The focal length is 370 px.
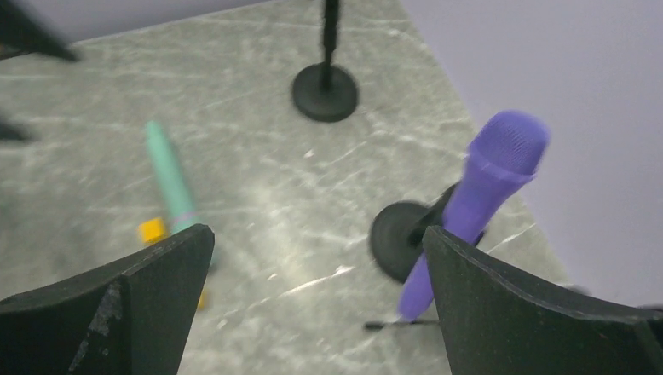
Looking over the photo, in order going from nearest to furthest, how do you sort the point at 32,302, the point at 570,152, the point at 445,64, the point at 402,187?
the point at 32,302
the point at 570,152
the point at 402,187
the point at 445,64

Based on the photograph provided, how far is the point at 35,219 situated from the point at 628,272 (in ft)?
2.44

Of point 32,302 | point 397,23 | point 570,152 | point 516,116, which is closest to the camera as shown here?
point 32,302

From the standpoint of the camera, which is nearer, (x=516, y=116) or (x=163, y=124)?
(x=516, y=116)

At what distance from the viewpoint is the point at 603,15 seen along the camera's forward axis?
37.4 centimetres

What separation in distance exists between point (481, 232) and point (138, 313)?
0.942 feet

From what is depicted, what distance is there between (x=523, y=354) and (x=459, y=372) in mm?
43

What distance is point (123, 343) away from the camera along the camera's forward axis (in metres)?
0.09

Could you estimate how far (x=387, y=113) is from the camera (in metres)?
0.59

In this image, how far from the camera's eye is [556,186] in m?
0.49

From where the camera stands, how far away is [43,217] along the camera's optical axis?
1.606 feet

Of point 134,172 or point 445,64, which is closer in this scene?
point 134,172

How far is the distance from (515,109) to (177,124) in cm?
49.4

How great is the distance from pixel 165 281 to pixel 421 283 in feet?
0.92

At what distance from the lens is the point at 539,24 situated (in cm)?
44.7

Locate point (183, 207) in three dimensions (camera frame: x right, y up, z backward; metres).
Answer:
(-0.189, -0.026, -0.470)

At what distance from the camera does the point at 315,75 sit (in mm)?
594

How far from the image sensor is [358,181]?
0.54 meters

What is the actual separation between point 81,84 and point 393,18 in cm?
54.3

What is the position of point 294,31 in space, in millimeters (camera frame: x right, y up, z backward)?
(-66, 275, -652)

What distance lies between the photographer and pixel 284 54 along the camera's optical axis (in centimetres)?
63.0

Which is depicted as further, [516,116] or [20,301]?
[516,116]

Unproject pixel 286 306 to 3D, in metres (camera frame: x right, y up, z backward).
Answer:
(-0.056, -0.149, -0.463)
